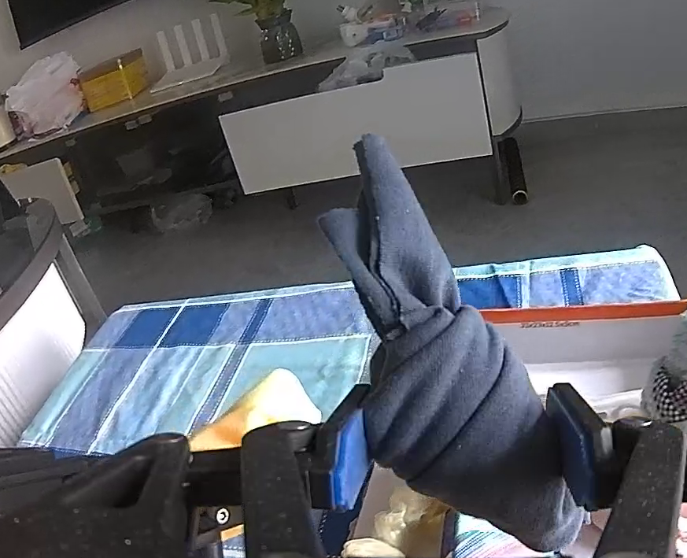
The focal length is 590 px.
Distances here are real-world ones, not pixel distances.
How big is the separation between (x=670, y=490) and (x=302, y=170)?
130.1 cm

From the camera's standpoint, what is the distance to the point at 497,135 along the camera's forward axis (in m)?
1.248

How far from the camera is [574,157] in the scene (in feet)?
4.857

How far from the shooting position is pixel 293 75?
1.304 meters

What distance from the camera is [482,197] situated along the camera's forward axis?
1440 mm

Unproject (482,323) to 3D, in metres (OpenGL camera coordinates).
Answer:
(0.031, -0.010, -0.131)

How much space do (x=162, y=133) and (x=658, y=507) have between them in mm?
1654

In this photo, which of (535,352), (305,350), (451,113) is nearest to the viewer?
(535,352)

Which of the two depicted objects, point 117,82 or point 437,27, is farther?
point 117,82

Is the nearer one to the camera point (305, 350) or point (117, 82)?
point (305, 350)

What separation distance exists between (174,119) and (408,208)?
1522 mm

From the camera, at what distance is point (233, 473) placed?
3.59 inches

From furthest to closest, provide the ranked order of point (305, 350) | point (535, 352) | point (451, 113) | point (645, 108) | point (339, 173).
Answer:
point (645, 108), point (339, 173), point (451, 113), point (305, 350), point (535, 352)

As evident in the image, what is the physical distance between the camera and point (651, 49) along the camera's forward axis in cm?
136.7

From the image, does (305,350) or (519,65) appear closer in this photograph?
(305,350)

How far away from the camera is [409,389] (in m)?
0.123

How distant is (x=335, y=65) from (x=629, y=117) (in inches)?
33.88

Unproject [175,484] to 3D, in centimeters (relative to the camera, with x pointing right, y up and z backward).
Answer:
(-2.6, -3.1, -8.3)

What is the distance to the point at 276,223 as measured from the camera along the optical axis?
1.630 m

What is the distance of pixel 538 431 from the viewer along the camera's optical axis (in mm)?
119

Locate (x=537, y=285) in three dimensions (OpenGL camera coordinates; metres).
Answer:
(0.161, -0.006, -0.470)

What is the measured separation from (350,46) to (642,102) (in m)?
0.852

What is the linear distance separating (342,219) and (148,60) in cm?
178.5
